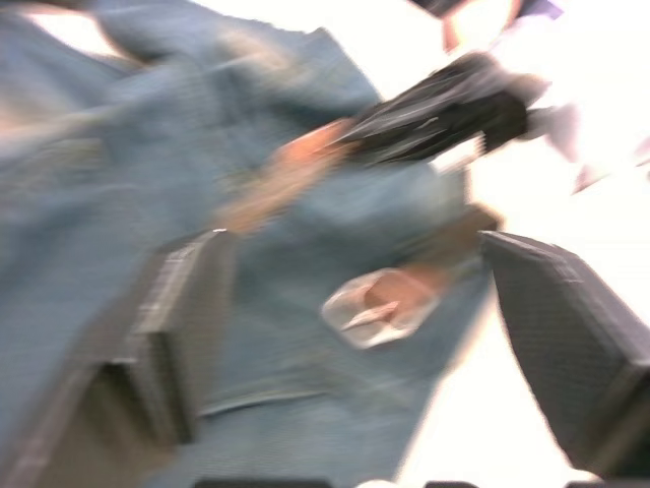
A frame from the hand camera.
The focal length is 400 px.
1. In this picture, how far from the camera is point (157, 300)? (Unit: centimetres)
6.6 centimetres
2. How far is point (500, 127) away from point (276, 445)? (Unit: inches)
8.3 inches
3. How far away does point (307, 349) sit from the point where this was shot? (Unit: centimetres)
25.9 centimetres
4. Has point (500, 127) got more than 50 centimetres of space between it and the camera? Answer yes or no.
no
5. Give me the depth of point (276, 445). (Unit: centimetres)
21.7 centimetres
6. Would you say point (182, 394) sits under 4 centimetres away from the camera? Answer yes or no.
no
